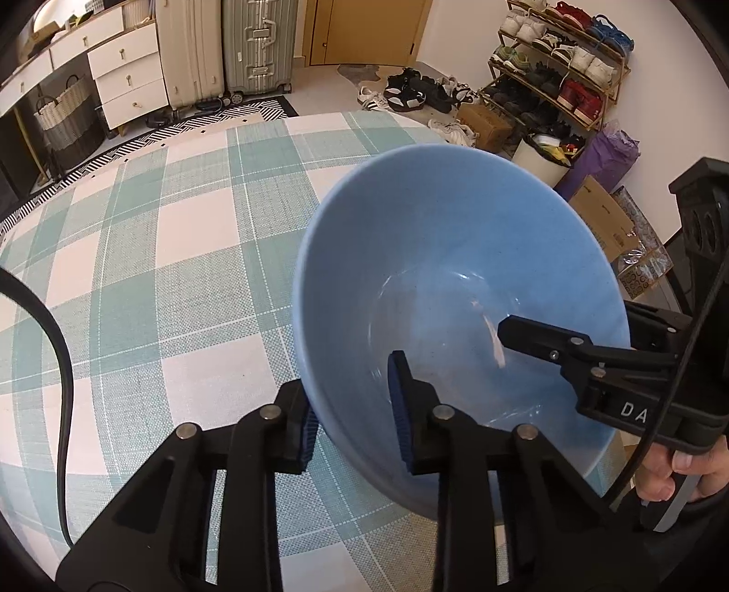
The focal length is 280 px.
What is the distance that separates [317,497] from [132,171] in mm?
390

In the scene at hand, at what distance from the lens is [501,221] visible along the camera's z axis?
159mm

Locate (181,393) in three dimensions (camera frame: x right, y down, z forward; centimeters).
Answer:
(-12.6, 7.0, 15.5)

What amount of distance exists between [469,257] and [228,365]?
0.180 metres

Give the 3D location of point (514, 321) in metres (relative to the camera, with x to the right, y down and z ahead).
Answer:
(0.093, 0.017, 0.155)

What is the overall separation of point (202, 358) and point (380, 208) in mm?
155

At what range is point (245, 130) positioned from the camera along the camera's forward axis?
0.292 metres

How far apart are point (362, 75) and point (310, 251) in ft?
6.840

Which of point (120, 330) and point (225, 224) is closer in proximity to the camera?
point (120, 330)

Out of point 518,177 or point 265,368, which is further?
point 265,368

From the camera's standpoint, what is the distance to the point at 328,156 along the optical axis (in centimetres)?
28.8

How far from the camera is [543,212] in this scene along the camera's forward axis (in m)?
0.145

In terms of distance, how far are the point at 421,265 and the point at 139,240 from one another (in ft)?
0.820

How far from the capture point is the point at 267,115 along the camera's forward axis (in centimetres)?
109.0

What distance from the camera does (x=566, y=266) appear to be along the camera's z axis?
14.9 cm

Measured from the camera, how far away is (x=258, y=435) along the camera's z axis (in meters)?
0.066

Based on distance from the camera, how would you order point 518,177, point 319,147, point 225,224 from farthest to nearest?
point 319,147, point 225,224, point 518,177

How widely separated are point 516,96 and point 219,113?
1.631 metres

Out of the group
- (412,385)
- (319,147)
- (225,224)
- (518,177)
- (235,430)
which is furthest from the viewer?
(319,147)

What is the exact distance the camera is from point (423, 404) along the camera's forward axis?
8.3 cm

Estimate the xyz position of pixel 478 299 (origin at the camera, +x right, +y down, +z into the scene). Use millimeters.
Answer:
(78, 3, 181)

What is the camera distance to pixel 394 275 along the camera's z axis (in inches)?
6.55

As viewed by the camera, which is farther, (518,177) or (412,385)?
(518,177)
